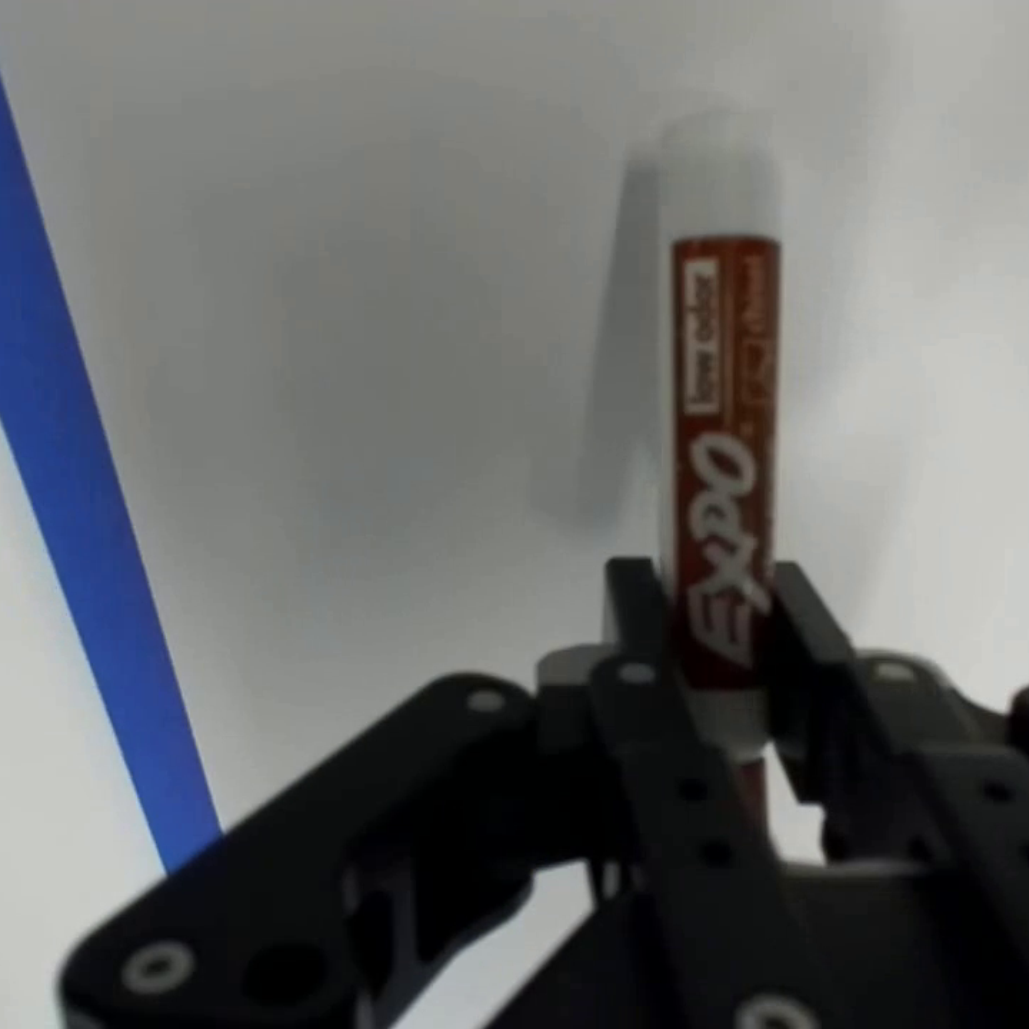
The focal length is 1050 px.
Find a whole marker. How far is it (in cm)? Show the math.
Pixel: (721, 609)
Endpoints: (664, 464), (774, 463)
Span in pixels = sqrt((774 - 664)^2 + (464 - 463)^2) = 110 px
Real span: about 1.6 cm
Distance from the camera = focal length * real span / span in pixels = 1050 * 1.6 / 110 = 15.3 cm
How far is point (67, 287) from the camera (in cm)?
20.6
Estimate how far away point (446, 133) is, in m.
0.173
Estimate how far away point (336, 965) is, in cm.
8.5
